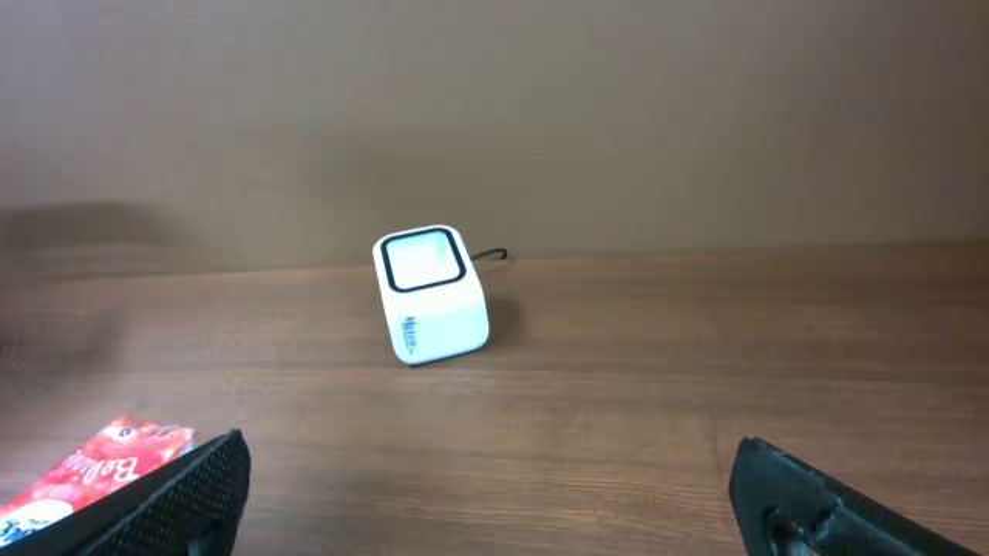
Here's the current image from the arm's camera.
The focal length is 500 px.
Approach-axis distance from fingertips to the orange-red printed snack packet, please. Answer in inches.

8.4 inches

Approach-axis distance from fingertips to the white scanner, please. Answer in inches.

13.7 inches

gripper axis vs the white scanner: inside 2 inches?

no

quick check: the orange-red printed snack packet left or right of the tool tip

left

